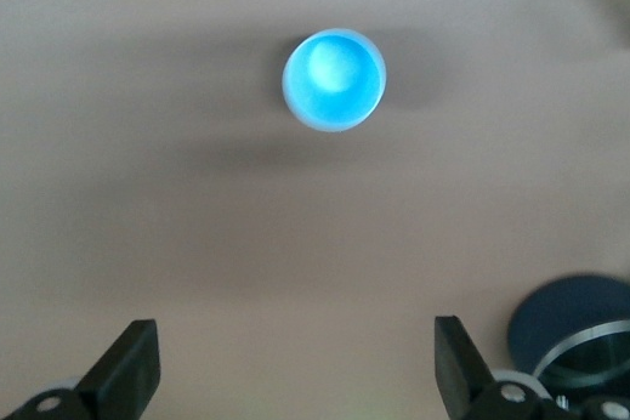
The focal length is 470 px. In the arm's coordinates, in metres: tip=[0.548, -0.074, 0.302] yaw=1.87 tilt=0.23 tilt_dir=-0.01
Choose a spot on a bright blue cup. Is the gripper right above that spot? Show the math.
Bright blue cup: at (335, 80)
Where the gripper would land: (333, 126)
Gap right in the image ~ 0.000 m
Gap up in the image ~ 0.033 m
Image right, in the arm's axes = (cos(yaw), sin(yaw)) = (cos(1.87), sin(1.87)) = (-0.295, 0.956)
Image up, in the arm's axes = (-sin(yaw), cos(yaw)) = (-0.956, -0.295)
Move = gap right * image right + gap up * image up = 0.000 * (-0.295, 0.956) + 0.033 * (-0.956, -0.295) = (-0.032, -0.010) m
New position = tip + move = (0.548, -0.074) + (-0.032, -0.010) = (0.516, -0.084) m
Length of the move = sqrt((-0.032)**2 + (-0.010)**2) = 0.034 m
Lined up (within 0.02 m)? 0.034 >= 0.02, so no
